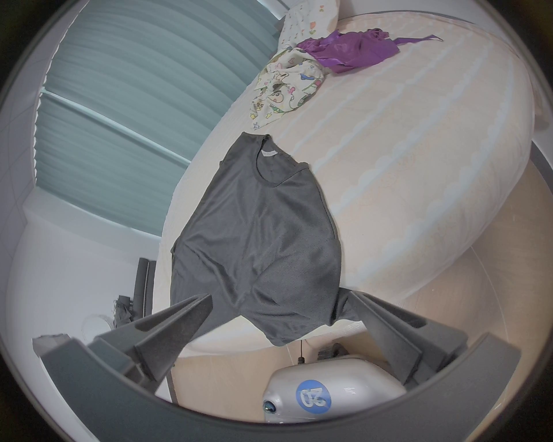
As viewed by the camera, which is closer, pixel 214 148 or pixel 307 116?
pixel 307 116

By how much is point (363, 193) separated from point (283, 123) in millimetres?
278

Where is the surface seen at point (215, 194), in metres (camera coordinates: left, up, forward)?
(0.182, 0.082, 0.429)

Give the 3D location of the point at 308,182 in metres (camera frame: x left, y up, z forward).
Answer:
(-0.046, 0.055, 0.206)

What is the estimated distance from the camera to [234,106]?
2.891 ft

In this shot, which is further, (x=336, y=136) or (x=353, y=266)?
(x=336, y=136)

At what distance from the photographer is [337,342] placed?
15.18 inches

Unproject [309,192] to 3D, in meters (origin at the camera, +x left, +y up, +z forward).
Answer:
(-0.045, 0.040, 0.199)

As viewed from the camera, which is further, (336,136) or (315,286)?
(336,136)

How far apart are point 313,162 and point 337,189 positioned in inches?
2.72

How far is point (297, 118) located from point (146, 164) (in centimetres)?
195.9

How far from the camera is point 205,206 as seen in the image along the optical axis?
457 mm

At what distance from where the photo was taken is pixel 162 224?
2.087m

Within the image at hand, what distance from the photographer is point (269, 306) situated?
0.565 ft

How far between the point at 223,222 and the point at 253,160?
16.5cm

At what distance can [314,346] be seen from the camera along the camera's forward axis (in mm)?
440

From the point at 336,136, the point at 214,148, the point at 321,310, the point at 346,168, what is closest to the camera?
the point at 321,310

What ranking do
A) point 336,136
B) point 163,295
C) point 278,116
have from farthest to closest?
point 163,295 > point 278,116 > point 336,136

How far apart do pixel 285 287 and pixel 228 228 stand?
0.650 ft

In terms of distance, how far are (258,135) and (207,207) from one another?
0.264 metres

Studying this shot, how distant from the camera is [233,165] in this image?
0.403m

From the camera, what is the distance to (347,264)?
143 millimetres

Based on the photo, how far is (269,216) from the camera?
0.238 metres
